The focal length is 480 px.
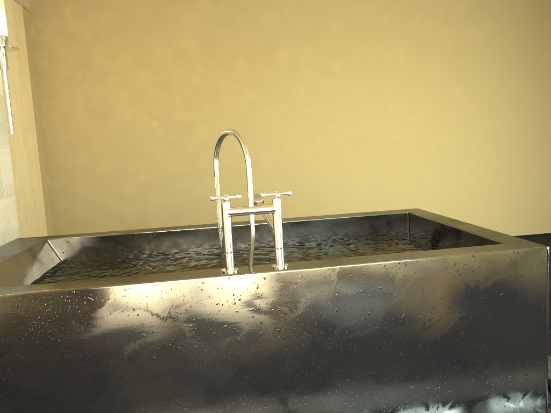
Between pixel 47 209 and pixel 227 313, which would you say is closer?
pixel 227 313

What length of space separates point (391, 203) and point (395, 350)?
11.8 feet

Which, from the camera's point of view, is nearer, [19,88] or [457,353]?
[457,353]

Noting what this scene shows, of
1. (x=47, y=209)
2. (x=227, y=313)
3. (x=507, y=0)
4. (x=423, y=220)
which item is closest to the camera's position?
(x=227, y=313)

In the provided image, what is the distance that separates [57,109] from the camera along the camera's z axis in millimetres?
4545

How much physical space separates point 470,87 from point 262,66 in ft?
7.27

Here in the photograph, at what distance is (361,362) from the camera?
1586 millimetres

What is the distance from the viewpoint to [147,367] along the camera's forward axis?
1.50 m

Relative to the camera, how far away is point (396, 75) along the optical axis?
4927 mm

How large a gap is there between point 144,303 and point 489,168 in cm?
463

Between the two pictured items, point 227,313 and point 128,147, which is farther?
point 128,147

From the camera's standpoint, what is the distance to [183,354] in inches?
59.3

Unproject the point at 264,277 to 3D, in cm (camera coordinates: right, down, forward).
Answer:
(-4, 25, 151)

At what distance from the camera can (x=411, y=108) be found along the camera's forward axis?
16.4 ft

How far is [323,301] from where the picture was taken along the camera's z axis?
1548mm

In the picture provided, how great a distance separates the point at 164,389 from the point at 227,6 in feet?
13.1

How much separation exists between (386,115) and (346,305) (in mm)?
3727

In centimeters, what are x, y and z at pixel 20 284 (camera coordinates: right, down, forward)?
(-101, 34, 190)

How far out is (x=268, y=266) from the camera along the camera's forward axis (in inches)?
62.1

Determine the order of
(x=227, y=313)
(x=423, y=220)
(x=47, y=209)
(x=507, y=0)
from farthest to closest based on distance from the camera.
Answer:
1. (x=507, y=0)
2. (x=47, y=209)
3. (x=423, y=220)
4. (x=227, y=313)

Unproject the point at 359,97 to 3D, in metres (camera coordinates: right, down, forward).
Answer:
(0.86, -1.05, 4.90)

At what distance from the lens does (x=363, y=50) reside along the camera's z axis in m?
4.86

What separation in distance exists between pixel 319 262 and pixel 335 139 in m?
3.45
